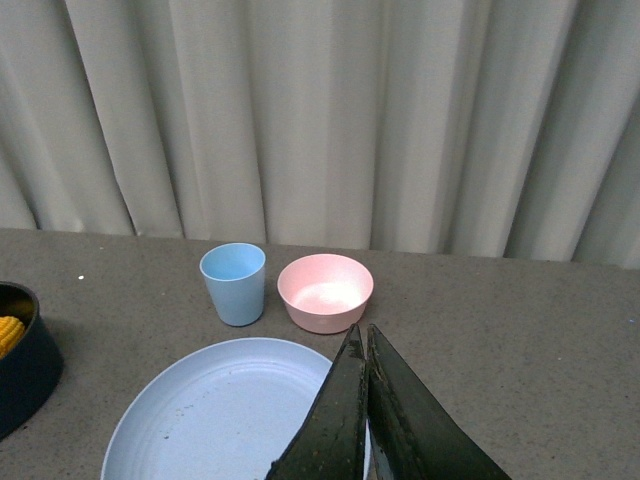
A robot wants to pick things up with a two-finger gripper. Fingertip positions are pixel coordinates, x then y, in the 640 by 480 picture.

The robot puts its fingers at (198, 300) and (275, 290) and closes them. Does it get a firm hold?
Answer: Yes

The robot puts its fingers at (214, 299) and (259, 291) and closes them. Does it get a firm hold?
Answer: No

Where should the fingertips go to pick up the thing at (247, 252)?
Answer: [[198, 286], [271, 274]]

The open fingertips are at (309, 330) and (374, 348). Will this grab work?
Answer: No

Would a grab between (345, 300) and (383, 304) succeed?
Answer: Yes

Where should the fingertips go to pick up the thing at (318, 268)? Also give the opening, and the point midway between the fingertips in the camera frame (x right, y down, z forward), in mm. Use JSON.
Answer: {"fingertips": [[344, 306], [389, 298]], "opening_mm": 60, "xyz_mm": [59, 74, 509]}

